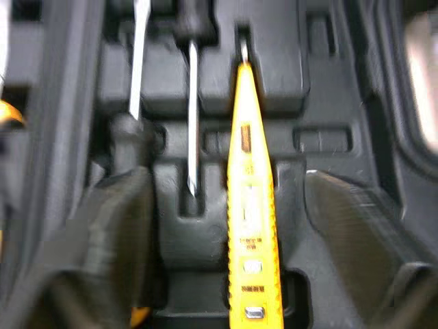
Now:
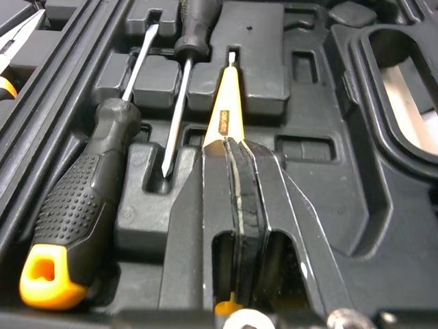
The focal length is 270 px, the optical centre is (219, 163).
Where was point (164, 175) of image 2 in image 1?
[193, 194]
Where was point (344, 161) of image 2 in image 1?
[361, 152]
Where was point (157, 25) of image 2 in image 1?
[149, 3]
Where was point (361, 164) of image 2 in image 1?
[378, 157]
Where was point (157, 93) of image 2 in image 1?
[168, 103]
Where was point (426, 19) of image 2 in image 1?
out of view
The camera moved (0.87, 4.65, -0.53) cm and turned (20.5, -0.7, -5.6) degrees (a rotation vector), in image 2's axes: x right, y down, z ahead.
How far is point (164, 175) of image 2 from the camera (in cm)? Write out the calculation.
Same point in image 1: (193, 194)
Lens distortion: small
With the camera's turn undone = (193, 194) rotated by (-20.5, 0.7, 5.6) degrees = (185, 298)
Disparity in y = 298 - 175 = 123 px
Pixels from centre = 298 - 163 = 135 px
Depth = (focal length · move down - pixels from centre · move ahead) / disparity = (270 · 4.65 - 135 · (-0.53)) / 123 = (1255.5 - (-71.55)) / 123 = 1327.05 / 123 = 10.8 cm
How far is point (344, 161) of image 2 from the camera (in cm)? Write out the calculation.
Same point in image 1: (361, 152)
Lens distortion: small
With the camera's turn undone = (361, 152) rotated by (-20.5, 0.7, 5.6) degrees = (370, 267)
Disparity in y = 267 - 161 = 106 px
Pixels from centre = 267 - 163 = 104 px
Depth = (focal length · move down - pixels from centre · move ahead) / disparity = (270 · 4.65 - 104 · (-0.53)) / 106 = (1255.5 - (-55.12)) / 106 = 1310.62 / 106 = 12.4 cm
